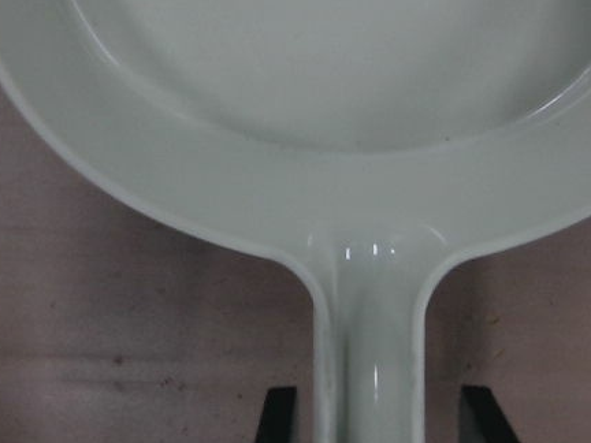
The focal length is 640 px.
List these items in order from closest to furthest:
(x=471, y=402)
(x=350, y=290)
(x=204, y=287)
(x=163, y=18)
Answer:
(x=471, y=402) → (x=350, y=290) → (x=163, y=18) → (x=204, y=287)

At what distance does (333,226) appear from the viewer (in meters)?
0.18

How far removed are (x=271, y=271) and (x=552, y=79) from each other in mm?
120

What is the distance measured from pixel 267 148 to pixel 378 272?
0.07 metres

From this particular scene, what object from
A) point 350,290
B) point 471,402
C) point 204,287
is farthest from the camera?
point 204,287

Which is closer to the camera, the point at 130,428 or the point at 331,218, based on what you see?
the point at 331,218

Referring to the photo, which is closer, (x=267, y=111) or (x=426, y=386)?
(x=267, y=111)

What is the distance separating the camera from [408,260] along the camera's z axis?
0.17 meters

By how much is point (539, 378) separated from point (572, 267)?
47mm

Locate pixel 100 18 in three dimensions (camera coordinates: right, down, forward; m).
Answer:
(-0.064, -0.067, 0.210)

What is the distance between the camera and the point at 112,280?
239 millimetres

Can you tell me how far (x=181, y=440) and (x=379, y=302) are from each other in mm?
130

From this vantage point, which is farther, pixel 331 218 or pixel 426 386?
pixel 426 386

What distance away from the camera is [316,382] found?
0.17 metres

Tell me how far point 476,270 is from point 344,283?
0.09 metres

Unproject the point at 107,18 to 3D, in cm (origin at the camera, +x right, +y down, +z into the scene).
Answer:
(-6.1, -6.7, 21.0)

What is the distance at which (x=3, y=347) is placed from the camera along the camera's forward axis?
24.7 centimetres

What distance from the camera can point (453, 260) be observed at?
0.542 feet

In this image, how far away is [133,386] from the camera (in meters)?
0.25

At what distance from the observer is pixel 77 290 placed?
0.788 feet

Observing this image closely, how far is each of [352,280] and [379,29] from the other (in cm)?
9.1

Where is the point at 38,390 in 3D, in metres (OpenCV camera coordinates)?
(-0.098, 0.064, 0.252)

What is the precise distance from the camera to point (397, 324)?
165 millimetres
